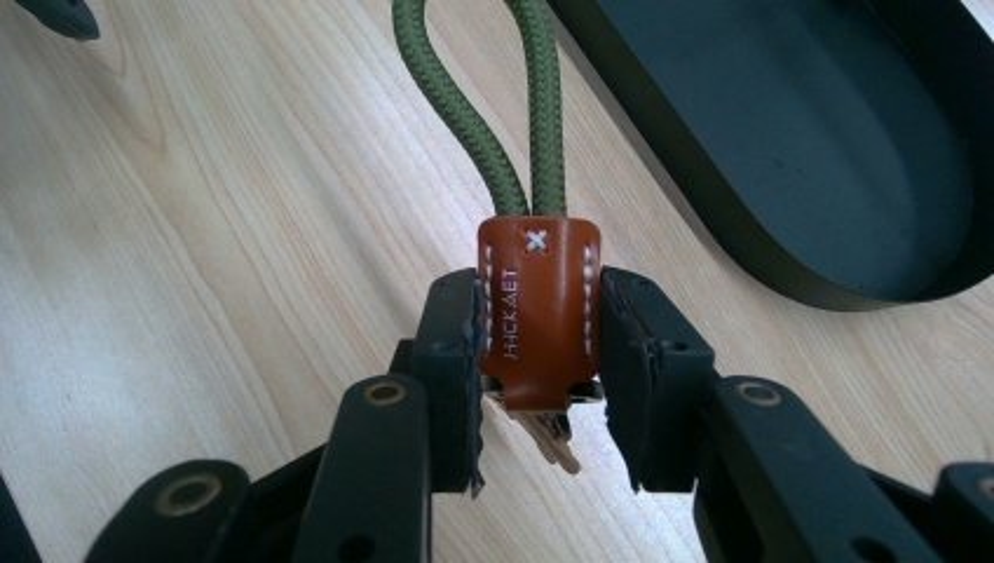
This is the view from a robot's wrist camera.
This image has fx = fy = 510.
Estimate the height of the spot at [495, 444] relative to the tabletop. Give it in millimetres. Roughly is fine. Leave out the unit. 0
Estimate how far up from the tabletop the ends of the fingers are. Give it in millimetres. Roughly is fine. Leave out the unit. 98
